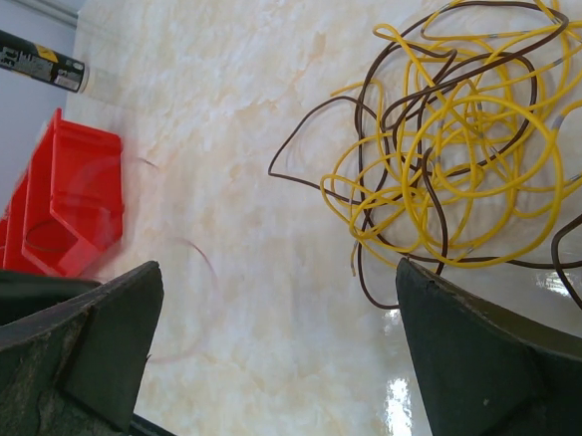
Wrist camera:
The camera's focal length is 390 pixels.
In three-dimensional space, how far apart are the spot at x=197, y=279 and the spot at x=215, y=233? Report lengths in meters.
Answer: 0.044 m
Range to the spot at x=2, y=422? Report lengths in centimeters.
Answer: 6.4 cm
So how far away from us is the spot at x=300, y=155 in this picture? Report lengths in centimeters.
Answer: 25.7 cm
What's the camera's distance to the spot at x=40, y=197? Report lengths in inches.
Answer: 21.7 in
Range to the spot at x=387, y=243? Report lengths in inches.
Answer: 7.9 in
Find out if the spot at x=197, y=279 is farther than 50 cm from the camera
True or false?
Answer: false
